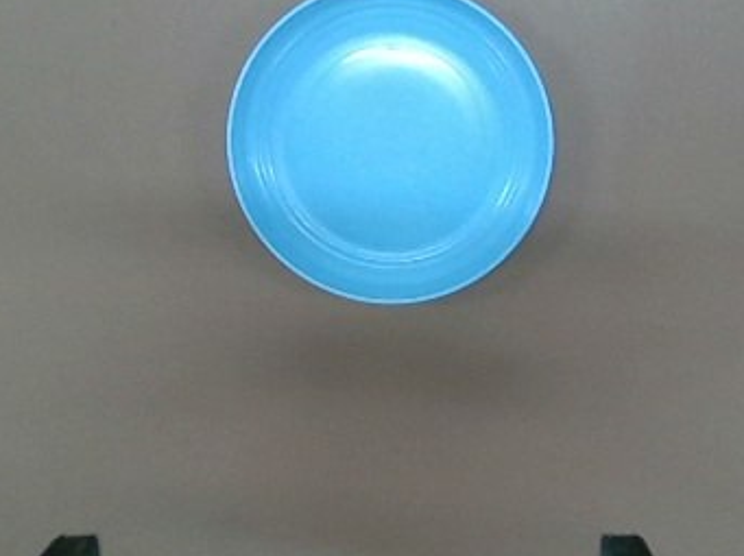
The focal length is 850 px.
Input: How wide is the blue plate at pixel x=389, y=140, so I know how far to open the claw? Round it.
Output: 0.20 m
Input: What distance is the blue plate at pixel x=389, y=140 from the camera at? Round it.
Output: 0.53 m
